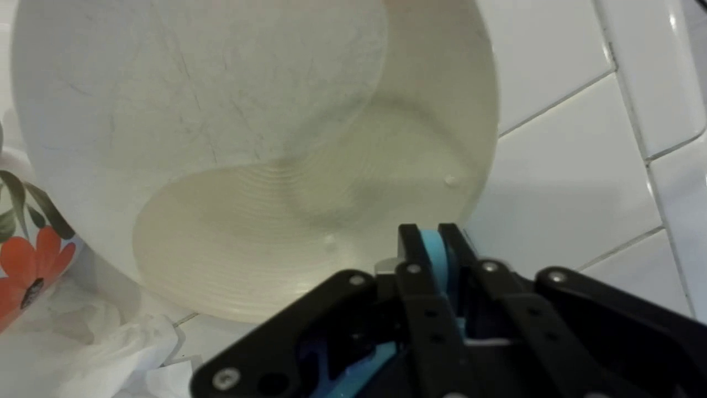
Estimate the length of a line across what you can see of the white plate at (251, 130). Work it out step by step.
True span: about 21.6 cm
Opposite edges: (31, 160), (490, 160)
Span in pixels = 490 - 31 = 459 px
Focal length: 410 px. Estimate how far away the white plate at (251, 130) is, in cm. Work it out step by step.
Depth = focal length * true span / span in pixels = 410 * 21.6 / 459 = 19.3 cm
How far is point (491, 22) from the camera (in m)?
0.201
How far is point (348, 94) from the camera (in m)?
0.205
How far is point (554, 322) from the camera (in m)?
0.094
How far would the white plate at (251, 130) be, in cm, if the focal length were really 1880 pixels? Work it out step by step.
Depth = focal length * true span / span in pixels = 1880 * 21.6 / 459 = 88.5 cm
